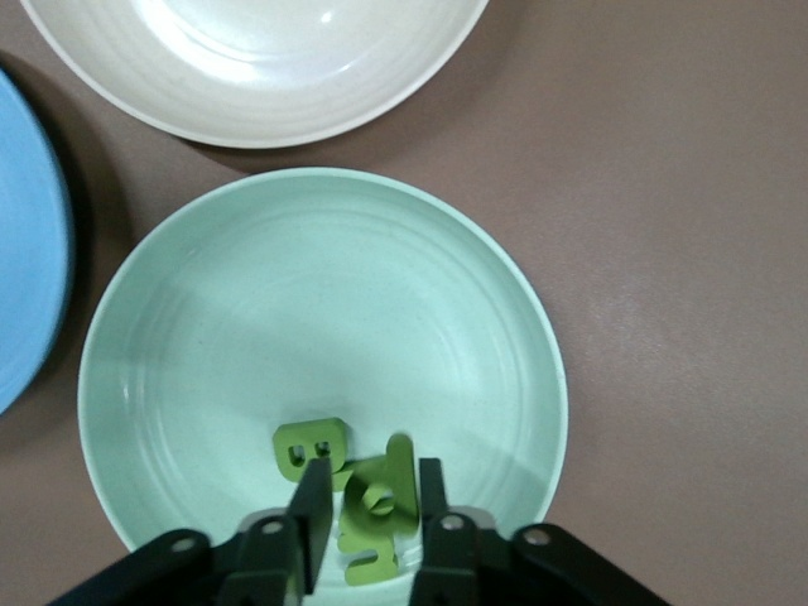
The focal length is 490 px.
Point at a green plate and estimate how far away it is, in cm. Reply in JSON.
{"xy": [304, 293], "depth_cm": 21.4}
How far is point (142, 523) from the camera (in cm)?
20.7
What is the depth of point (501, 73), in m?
0.209
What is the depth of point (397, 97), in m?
0.186
